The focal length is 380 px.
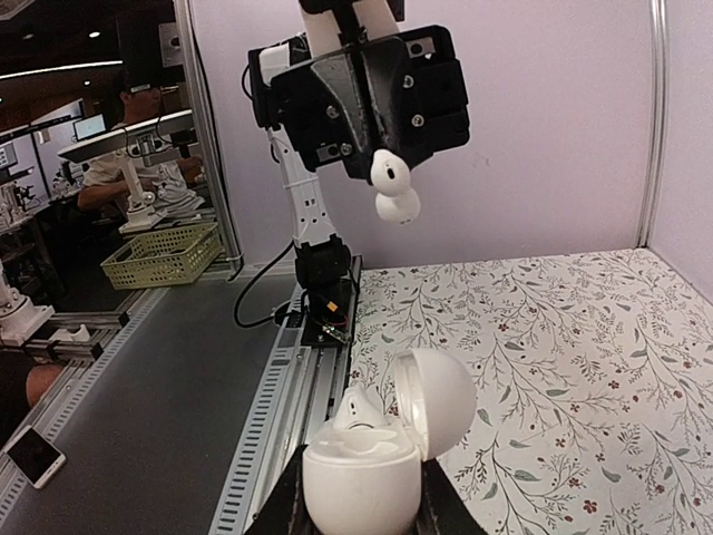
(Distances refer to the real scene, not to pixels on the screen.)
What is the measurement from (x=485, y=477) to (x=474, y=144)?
0.62 m

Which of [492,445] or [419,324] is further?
[419,324]

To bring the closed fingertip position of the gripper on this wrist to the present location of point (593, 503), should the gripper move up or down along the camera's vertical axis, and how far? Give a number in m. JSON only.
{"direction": "down", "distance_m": 0.200}

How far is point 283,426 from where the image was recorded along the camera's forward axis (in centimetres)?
46.3

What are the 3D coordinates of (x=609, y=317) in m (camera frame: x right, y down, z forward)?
(0.439, 0.089, 0.558)

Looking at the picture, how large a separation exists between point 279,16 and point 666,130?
885 mm

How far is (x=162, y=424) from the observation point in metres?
0.47

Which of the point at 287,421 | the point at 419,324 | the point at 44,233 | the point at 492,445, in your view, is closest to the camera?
the point at 492,445

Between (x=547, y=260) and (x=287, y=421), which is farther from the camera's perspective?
(x=547, y=260)

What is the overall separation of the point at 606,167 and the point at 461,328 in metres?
0.54

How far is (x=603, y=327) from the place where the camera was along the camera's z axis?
540 millimetres

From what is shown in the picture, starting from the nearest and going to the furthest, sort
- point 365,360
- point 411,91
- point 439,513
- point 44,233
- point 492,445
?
point 439,513, point 411,91, point 492,445, point 365,360, point 44,233

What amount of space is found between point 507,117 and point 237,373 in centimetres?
70.3

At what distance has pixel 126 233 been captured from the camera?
122.0 cm

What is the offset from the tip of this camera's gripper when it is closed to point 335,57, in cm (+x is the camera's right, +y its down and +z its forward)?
(-1.2, -15.2, 7.0)

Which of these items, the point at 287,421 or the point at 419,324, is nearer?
the point at 287,421

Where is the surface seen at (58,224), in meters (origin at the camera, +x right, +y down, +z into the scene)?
(-2.984, -0.409, 2.964)

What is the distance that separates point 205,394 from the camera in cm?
52.6

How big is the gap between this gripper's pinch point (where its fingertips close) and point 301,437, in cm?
39.4

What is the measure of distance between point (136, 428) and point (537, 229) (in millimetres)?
886

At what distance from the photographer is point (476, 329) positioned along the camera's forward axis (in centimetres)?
59.2

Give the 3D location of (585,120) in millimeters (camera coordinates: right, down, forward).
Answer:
(497, -316, 687)

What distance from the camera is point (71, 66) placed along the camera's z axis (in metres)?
3.45

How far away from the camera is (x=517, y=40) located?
624 mm

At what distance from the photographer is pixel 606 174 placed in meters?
0.74

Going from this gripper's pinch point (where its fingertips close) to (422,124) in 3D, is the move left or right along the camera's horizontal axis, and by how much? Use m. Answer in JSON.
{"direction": "right", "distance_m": 0.031}

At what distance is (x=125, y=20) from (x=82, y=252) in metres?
3.56
